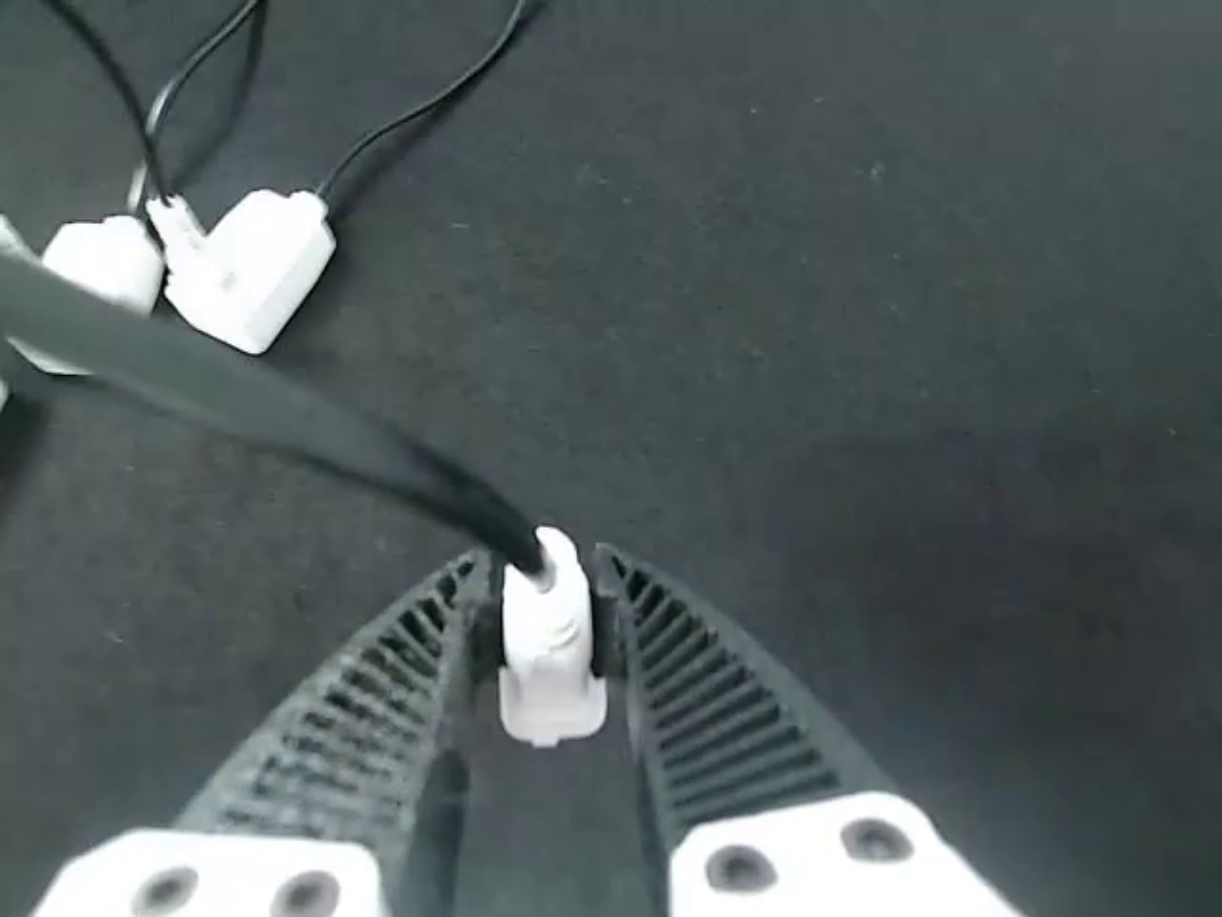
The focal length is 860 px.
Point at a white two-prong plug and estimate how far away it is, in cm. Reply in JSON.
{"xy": [550, 658], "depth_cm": 11.8}
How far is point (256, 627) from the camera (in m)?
0.247
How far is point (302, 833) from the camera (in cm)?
7.9
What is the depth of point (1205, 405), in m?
0.261
